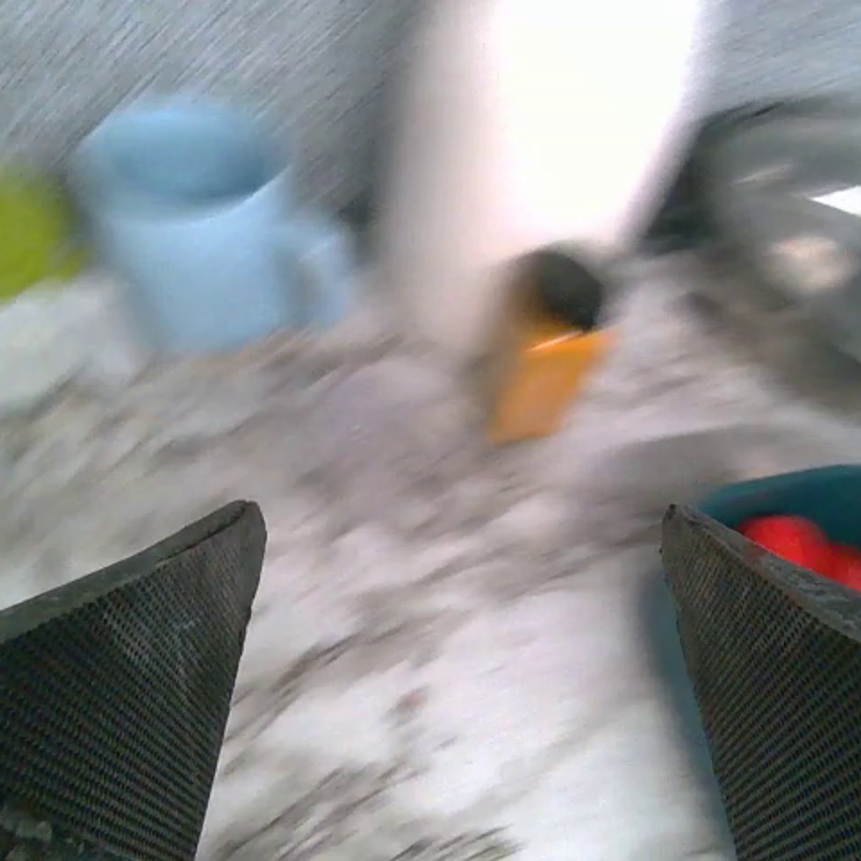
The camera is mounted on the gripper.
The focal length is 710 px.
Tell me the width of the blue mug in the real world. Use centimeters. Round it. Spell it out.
nine centimetres
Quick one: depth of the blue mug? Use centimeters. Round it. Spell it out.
thirty centimetres
